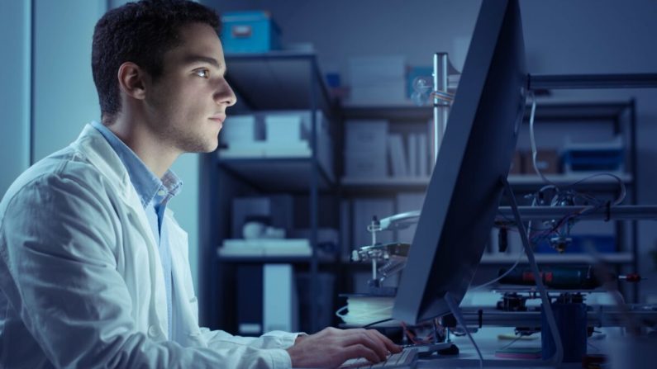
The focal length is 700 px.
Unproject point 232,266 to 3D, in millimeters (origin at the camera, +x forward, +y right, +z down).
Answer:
(3354, -458, 391)

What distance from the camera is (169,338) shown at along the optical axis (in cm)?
126

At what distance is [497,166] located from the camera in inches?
35.1

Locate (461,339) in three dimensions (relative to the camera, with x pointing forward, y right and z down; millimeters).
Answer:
(1443, 274, 319)

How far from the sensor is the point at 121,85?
135 centimetres

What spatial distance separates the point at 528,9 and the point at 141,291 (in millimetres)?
3497

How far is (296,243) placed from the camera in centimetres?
287

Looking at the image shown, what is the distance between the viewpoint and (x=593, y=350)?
3.78 feet

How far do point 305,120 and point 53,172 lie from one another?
2059mm

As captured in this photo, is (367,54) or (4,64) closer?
(4,64)

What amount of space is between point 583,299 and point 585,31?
10.6 ft

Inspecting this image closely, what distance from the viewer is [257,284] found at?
2.94m

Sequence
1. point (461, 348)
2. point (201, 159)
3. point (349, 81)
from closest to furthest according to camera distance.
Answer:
point (461, 348), point (201, 159), point (349, 81)

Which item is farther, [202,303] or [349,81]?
[349,81]

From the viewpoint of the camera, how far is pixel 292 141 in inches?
114

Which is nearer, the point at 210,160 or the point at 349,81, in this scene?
the point at 210,160

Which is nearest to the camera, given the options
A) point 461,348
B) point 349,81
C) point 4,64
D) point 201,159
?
point 461,348

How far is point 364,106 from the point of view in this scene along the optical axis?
378 centimetres

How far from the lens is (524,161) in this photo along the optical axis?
12.0ft

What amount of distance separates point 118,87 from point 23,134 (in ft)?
3.41

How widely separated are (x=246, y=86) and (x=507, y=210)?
2.32 meters

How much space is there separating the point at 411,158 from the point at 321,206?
671 millimetres

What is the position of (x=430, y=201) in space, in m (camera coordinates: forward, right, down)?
(0.67, 0.10, 0.02)
